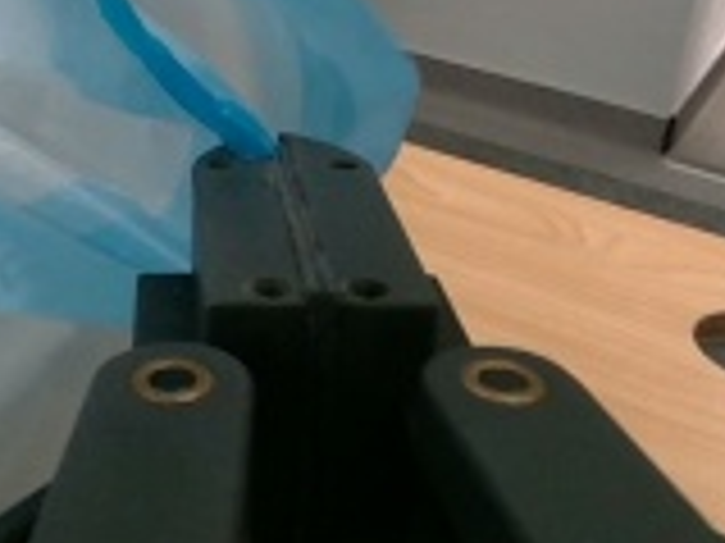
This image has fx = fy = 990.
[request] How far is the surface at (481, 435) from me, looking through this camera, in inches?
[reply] About 2.7 inches from the camera.
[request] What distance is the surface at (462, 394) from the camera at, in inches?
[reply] Close to 2.9 inches.
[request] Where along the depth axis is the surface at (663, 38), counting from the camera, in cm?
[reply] 181.6 centimeters, roughly.
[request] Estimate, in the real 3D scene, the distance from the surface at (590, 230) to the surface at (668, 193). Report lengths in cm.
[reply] Straight line: 131.1 centimeters.
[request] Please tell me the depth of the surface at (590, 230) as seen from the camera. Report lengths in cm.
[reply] Somewhere near 55.8 centimeters.
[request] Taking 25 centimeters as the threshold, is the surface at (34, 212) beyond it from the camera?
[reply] no
